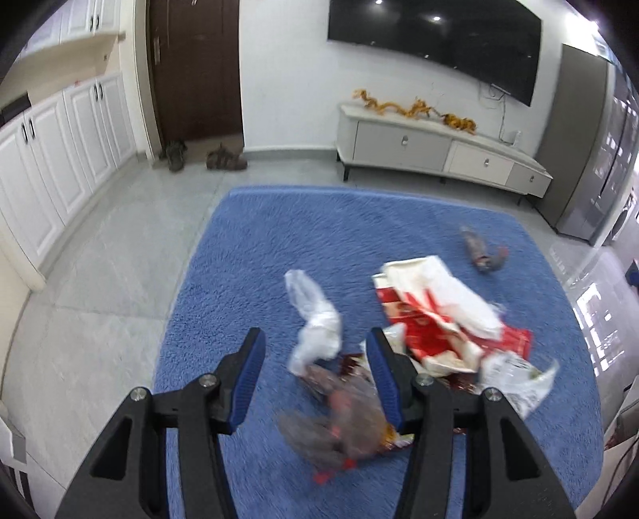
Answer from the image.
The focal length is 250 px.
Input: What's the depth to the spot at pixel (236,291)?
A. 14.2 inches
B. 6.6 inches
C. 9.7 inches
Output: C.
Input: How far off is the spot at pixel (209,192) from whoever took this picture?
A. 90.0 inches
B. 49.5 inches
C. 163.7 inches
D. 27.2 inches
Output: B.
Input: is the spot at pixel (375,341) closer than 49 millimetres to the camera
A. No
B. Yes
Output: A.
